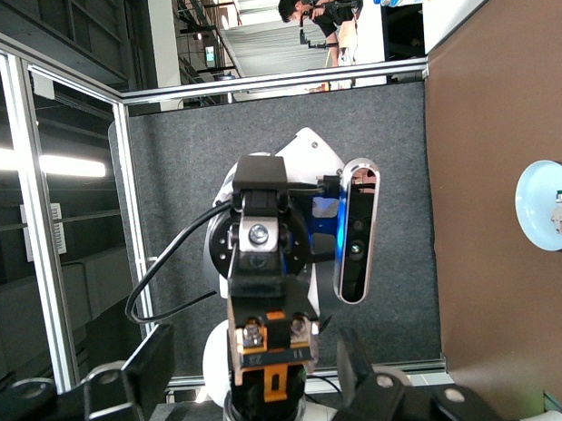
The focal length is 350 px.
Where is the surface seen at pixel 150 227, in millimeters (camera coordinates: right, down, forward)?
(-553, 71, 1485)

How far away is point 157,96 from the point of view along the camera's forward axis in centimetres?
136.1

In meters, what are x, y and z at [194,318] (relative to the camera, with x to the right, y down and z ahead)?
(-0.363, 0.457, 1.472)

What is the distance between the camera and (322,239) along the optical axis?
0.318 metres

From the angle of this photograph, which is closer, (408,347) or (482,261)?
(482,261)

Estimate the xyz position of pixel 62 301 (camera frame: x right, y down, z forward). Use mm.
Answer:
(-547, 228, 869)

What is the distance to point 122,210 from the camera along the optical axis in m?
1.462

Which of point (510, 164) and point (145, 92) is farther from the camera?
point (145, 92)

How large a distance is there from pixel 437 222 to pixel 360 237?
1.191m

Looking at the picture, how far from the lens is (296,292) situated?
213 mm

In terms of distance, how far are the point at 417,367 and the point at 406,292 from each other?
290mm

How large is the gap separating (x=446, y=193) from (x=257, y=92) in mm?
801

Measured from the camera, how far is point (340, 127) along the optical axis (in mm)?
1407

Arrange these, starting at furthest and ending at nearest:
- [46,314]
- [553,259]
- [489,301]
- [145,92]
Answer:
[145,92], [489,301], [46,314], [553,259]

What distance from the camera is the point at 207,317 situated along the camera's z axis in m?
1.465

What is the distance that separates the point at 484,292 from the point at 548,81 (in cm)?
60.2

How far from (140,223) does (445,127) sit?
1211 mm

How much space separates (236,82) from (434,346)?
51.62 inches

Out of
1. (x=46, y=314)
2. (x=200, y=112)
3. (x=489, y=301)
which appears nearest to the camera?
(x=46, y=314)

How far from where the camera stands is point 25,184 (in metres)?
0.840

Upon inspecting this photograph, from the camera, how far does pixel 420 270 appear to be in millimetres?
1408

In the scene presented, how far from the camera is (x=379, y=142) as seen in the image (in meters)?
1.394
